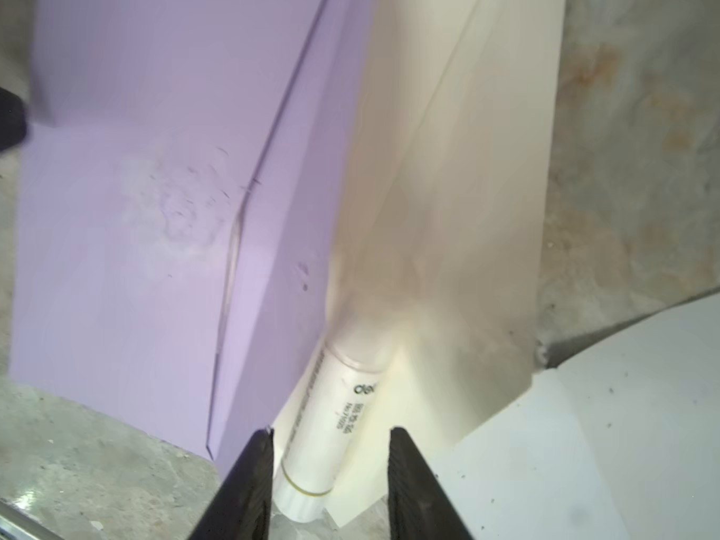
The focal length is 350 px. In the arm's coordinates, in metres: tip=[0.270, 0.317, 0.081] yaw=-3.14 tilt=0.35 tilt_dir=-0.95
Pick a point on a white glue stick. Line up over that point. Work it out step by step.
White glue stick: pixel (323, 454)
Where the gripper would land: (341, 369)
Offset right in the image ≈ -0.006 m
Offset up in the image ≈ -0.035 m
Image right, in the arm's axes = (cos(yaw), sin(yaw)) = (cos(-3.14), sin(-3.14)) = (-1.000, -0.002)
Image up, in the arm's axes = (-sin(yaw), cos(yaw)) = (0.002, -1.000)
Move = offset right × image right + offset up × image up = -0.006 × (-1.000, -0.002) + (-0.035) × (0.002, -1.000) = (0.006, 0.035) m
Target = tip + move = (0.270, 0.317) + (0.006, 0.035) = (0.276, 0.352) m
Distance to move = √(0.006² + 0.035²) = 0.036 m
Lined up to begin with (within 0.02 m)? 0.036 ≥ 0.02, so no
